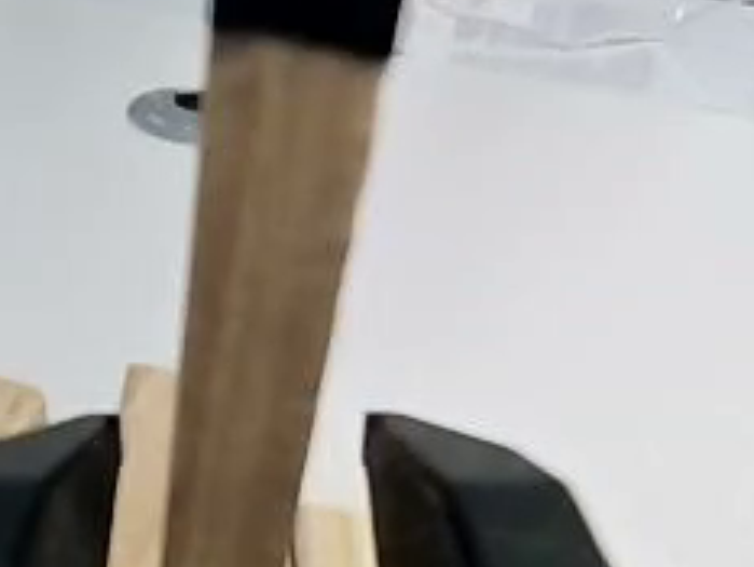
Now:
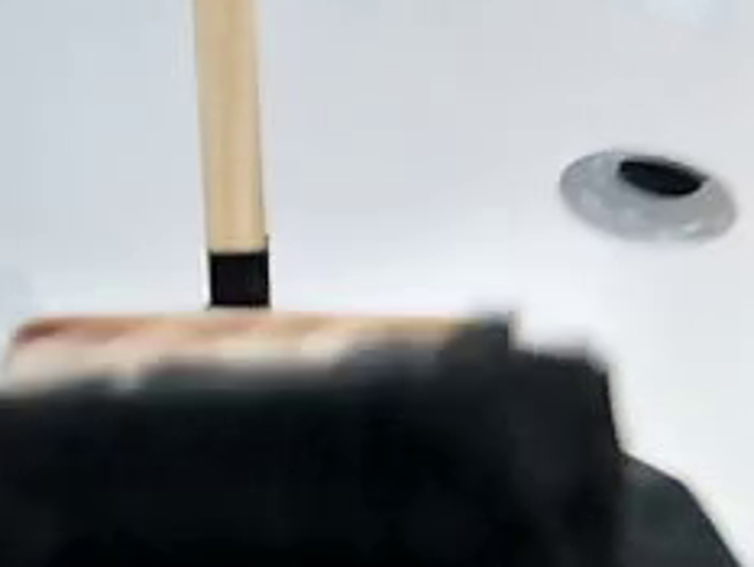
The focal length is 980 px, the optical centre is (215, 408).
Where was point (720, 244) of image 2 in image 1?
hidden
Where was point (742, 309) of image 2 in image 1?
hidden
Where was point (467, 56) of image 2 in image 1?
[30, 40]
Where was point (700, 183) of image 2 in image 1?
hidden
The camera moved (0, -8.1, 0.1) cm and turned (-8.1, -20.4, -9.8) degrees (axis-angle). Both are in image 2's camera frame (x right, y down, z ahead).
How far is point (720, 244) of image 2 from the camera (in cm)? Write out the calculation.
In image 1: hidden, so can't triangulate
Estimated depth ≈ 32.5 cm
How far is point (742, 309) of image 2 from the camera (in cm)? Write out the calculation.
In image 1: hidden, so can't triangulate
Estimated depth ≈ 30.2 cm
